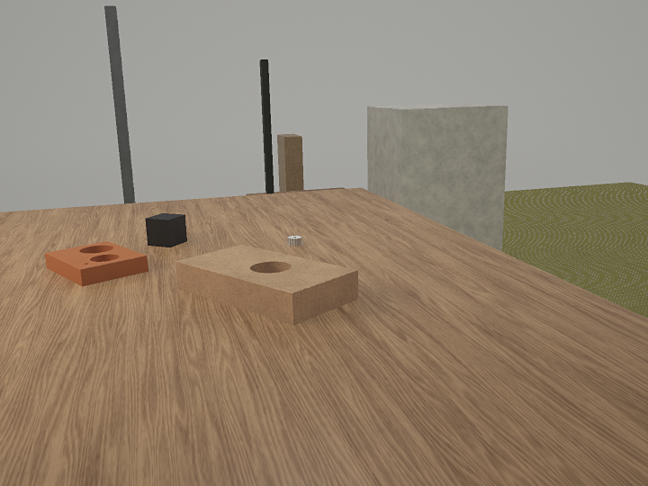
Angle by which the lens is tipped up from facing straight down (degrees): 76
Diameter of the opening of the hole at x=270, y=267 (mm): 52
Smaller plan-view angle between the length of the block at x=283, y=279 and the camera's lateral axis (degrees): 42
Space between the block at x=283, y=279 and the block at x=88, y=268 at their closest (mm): 103
